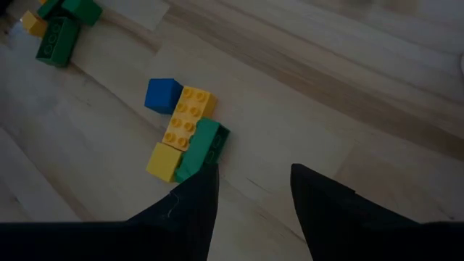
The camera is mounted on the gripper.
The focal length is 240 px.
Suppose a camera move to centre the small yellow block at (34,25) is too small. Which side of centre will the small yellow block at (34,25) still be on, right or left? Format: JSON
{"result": "left"}

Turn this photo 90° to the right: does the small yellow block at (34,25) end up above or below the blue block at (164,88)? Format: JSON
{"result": "above"}

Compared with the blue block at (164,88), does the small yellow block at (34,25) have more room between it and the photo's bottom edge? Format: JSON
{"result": "yes"}

